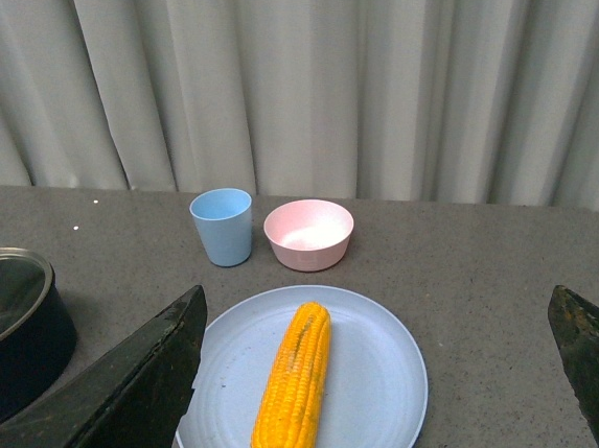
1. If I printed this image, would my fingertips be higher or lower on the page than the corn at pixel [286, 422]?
Higher.
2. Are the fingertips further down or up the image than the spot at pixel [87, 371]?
Up.
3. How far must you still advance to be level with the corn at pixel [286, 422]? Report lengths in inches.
4.4 in.
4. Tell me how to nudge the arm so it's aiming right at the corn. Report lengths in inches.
1.8 in left, 9.1 in down.
